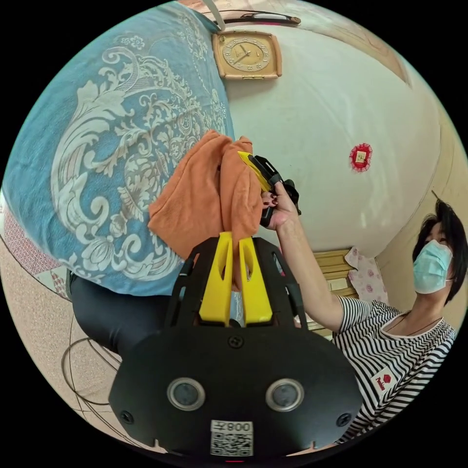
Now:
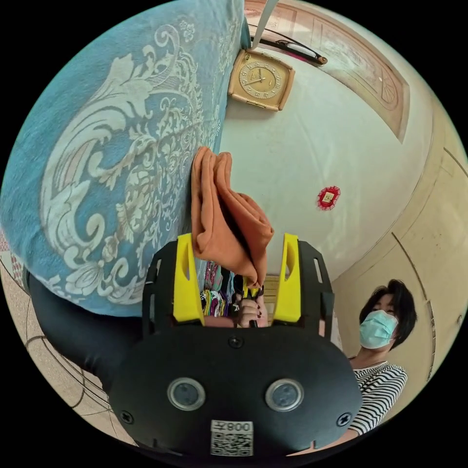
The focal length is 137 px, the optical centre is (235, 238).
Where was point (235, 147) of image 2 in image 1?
[250, 125]
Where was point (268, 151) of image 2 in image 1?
[284, 120]
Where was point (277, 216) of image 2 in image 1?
[312, 186]
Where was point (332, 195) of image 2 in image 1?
[364, 154]
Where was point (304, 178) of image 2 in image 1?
[330, 140]
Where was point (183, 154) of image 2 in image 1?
[187, 139]
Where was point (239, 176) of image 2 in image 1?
[261, 152]
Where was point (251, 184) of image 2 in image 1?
[277, 158]
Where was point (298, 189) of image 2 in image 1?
[327, 153]
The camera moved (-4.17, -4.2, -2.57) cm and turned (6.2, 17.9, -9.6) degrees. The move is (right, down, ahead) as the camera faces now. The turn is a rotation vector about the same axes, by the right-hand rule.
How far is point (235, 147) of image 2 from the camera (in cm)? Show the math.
In image 1: (250, 125)
Lens distortion: too large to triangulate
Estimated depth ≈ 113.8 cm
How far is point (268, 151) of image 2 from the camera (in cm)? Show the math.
In image 1: (284, 120)
Lens distortion: too large to triangulate
Estimated depth ≈ 116.6 cm
